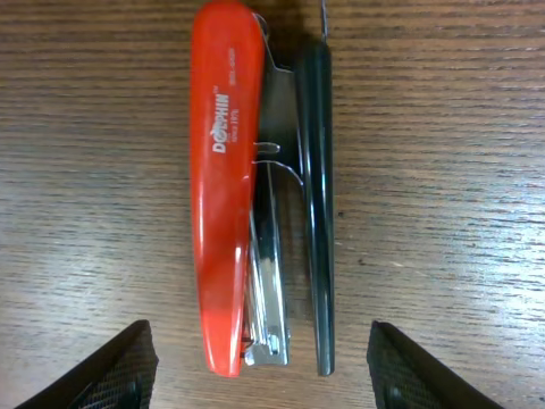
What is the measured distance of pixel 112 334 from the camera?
0.458 ft

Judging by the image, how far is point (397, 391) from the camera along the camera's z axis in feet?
0.25

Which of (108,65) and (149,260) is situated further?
(149,260)

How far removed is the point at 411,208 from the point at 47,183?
0.375 ft

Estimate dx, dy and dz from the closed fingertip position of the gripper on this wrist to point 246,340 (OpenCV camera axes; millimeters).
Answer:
(-6, 8, 21)

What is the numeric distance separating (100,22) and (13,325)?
0.403 ft

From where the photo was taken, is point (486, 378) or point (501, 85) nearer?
point (501, 85)

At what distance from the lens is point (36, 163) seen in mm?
115

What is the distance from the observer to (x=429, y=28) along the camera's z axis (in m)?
0.09

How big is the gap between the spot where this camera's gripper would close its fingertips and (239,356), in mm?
22

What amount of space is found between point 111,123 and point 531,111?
114 mm

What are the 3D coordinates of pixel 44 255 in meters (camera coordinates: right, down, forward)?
(-0.081, 0.018, 0.129)

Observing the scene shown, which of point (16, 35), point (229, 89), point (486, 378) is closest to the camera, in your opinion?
point (229, 89)

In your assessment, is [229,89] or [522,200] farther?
[522,200]

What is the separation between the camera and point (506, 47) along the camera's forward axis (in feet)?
0.29

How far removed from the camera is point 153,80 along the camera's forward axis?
10.1cm

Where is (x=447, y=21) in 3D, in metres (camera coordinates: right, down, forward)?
(0.042, -0.044, 0.088)

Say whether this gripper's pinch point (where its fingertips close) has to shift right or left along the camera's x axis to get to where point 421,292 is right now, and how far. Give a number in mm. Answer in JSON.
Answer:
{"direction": "right", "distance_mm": 49}

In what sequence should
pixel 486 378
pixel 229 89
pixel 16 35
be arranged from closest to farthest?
pixel 229 89, pixel 16 35, pixel 486 378

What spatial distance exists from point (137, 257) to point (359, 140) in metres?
0.08

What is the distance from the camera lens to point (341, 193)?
0.11 meters

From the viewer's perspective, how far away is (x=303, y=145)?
0.299ft

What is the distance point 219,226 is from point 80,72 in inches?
2.39

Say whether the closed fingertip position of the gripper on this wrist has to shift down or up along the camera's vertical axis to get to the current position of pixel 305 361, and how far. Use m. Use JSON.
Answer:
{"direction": "down", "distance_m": 0.022}

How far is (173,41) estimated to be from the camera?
0.318 ft

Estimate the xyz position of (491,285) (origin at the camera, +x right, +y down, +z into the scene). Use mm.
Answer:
(66, 25, 112)
